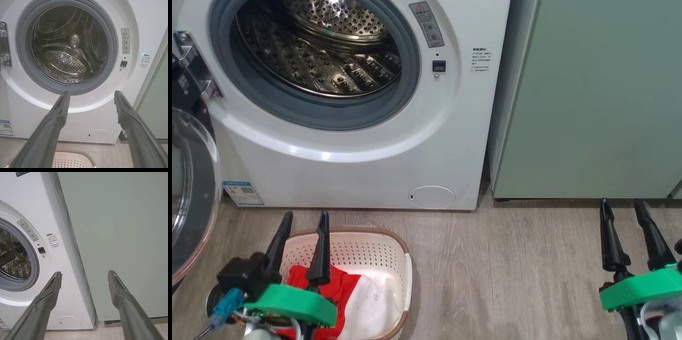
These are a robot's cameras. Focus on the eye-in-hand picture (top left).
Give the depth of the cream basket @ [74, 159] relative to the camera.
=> 46.8 centimetres from the camera.
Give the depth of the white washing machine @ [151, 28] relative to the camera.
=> 33.1 centimetres from the camera.
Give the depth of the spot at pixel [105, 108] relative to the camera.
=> 50.2 centimetres from the camera.
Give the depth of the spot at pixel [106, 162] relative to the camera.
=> 57.7 centimetres from the camera.
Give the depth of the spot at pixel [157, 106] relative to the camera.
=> 50.7 centimetres from the camera.
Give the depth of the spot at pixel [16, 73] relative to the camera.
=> 44.1 centimetres from the camera.
